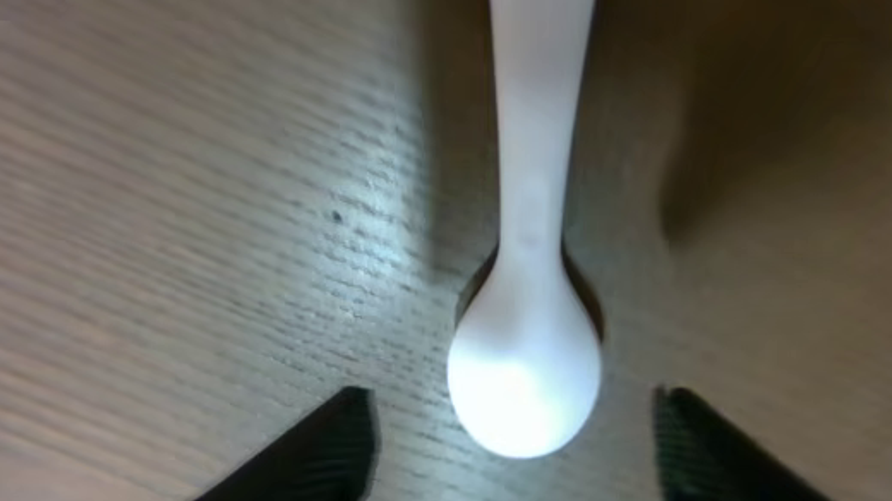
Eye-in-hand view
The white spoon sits 0.016 meters from the gripper's fingertips.
